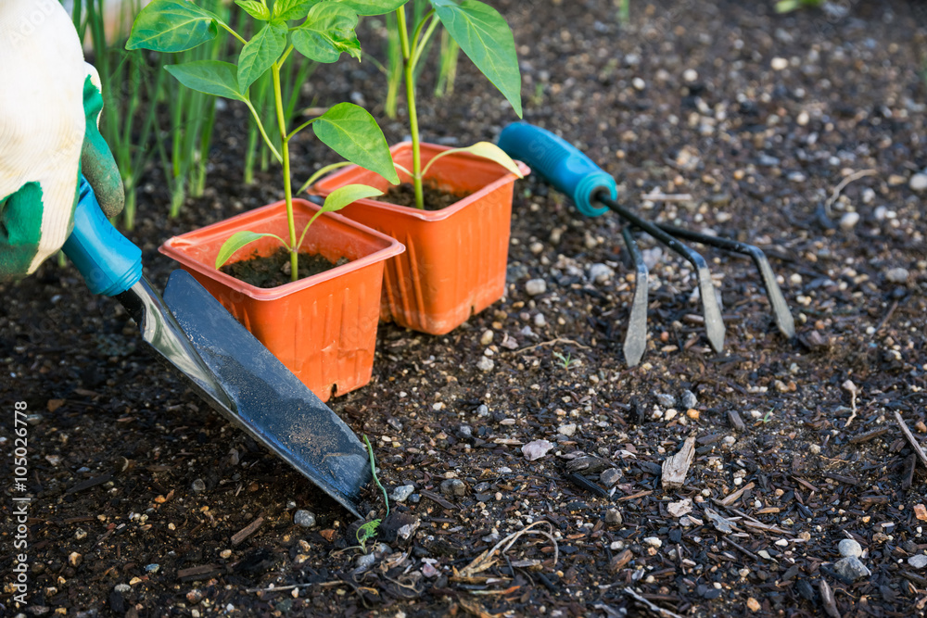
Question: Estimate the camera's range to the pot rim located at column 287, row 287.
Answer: Roughly 54.7 cm.

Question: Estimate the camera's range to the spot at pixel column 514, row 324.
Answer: Roughly 67.9 cm.

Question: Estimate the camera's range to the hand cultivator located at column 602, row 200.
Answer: Roughly 70.5 cm.

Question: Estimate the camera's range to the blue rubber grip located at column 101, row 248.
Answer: Roughly 50.7 cm.

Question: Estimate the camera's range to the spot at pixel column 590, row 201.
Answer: Roughly 70.6 cm.

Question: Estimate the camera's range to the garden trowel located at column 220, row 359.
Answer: Roughly 54.4 cm.

